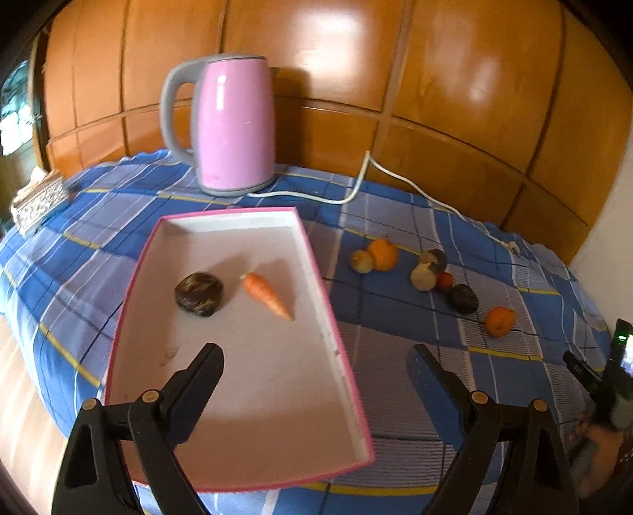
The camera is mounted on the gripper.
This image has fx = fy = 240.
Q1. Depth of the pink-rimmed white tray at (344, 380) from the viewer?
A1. ~6.6 inches

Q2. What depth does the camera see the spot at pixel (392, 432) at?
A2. ~6.3 inches

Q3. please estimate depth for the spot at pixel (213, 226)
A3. ~11.9 inches

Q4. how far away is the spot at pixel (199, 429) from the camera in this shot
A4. ~5.5 inches

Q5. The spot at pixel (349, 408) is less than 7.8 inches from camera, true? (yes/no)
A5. Yes

